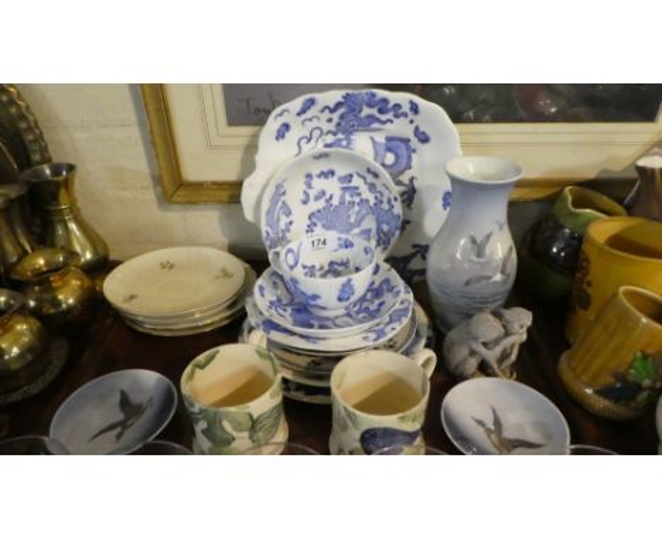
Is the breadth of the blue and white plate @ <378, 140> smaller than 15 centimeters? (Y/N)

N

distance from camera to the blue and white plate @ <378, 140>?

75.9 centimeters

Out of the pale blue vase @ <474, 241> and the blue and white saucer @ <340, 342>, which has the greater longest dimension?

the pale blue vase

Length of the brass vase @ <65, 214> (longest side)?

12.4 centimeters

